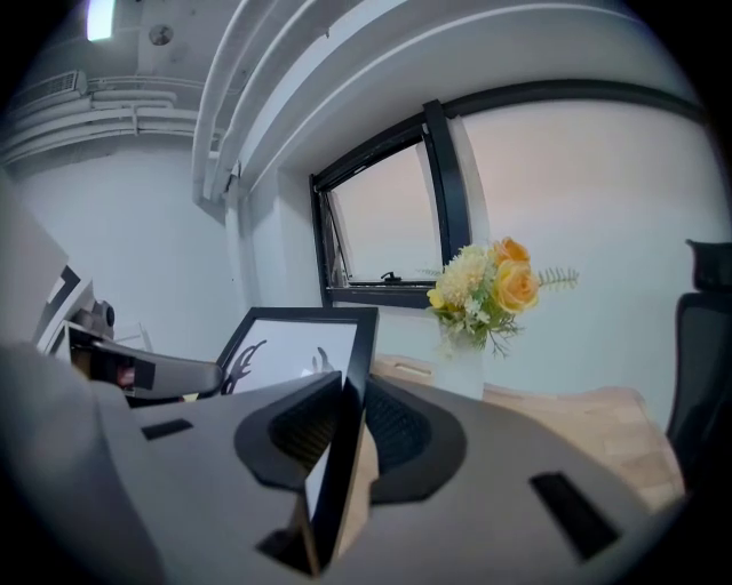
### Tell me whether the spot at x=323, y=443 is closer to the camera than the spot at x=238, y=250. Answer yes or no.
yes

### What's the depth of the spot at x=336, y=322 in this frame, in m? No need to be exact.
0.14 meters

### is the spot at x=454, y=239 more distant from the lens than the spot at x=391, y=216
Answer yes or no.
no

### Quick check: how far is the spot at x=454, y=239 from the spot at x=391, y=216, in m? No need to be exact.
0.44 meters

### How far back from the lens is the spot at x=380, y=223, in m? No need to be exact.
1.00 meters

